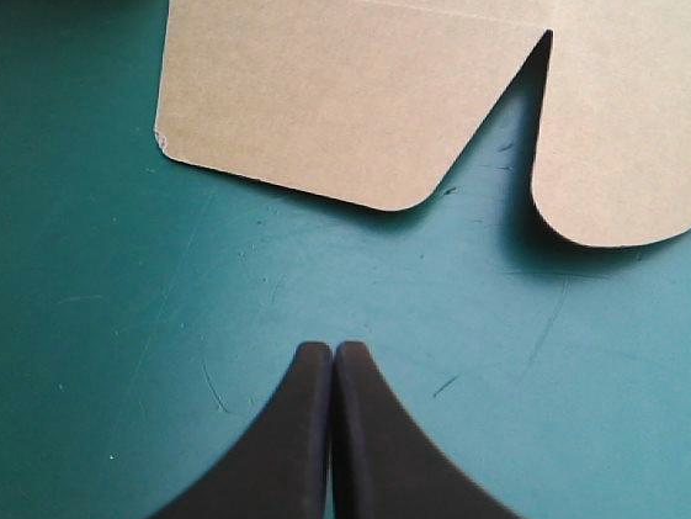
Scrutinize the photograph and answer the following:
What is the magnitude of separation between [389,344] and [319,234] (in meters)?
0.052

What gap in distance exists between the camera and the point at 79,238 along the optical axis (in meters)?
0.241

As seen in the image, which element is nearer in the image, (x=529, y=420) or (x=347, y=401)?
(x=347, y=401)

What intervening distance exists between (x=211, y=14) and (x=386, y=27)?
0.082 metres

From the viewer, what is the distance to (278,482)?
0.241 feet

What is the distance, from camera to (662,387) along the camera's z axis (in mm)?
225

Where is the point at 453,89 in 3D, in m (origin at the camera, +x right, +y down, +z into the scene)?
(0.045, -0.070, 0.250)

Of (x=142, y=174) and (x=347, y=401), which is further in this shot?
(x=142, y=174)

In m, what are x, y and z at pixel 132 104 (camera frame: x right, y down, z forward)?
(-0.095, -0.069, 0.265)

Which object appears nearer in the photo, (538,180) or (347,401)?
(347,401)

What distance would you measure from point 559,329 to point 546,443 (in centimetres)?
4.1

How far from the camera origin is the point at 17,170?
0.252 meters

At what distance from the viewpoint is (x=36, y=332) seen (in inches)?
8.96

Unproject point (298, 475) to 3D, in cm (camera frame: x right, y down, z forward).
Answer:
(-0.6, 2.6, 7.6)

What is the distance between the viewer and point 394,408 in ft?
0.309

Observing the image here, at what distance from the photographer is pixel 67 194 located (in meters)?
0.248

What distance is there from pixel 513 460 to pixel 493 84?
144 mm

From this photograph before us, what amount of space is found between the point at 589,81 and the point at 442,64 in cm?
5.9

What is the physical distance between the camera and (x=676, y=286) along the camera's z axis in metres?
0.238

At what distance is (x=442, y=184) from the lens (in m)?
0.253
